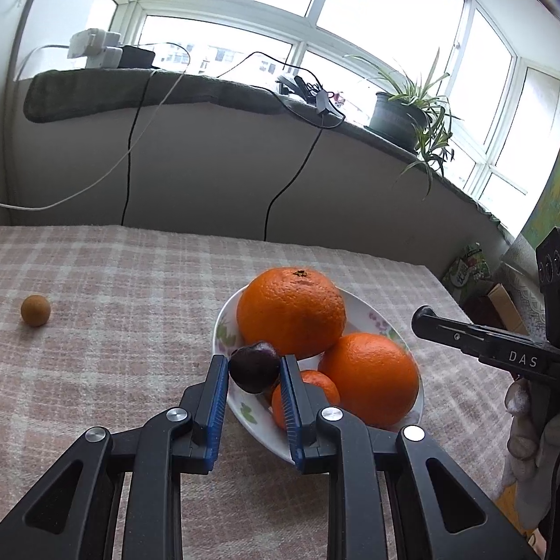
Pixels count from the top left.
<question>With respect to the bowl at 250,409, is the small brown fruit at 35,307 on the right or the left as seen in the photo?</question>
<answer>Left.</answer>
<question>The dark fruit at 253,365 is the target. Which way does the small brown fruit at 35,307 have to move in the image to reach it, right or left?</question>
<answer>Right.</answer>
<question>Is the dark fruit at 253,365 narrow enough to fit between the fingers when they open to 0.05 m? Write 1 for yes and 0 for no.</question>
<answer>1</answer>
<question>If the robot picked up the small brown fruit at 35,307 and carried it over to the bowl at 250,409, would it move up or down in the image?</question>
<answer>Down.</answer>
